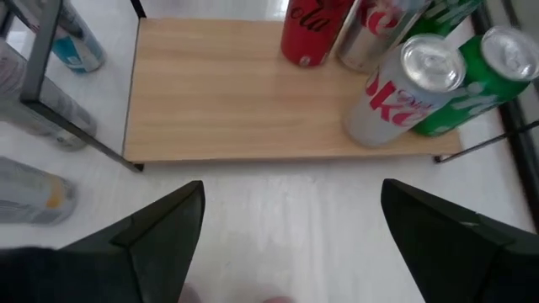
In the tool frame, the silver cola can near column 384, row 20's up/down displacement from the approach line is 82 millimetres up.
The horizontal offset in the image from the tool tip to the red can near column 315, row 16 is 38 millimetres right.
The arm's lateral step to align the jaws with the silver cola can near column 384, row 20 is 108 millimetres right.
